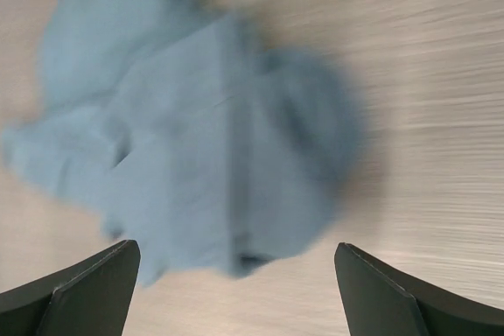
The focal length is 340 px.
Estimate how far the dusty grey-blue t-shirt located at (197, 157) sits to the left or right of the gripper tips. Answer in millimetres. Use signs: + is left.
34

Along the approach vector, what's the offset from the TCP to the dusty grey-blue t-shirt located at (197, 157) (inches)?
5.3

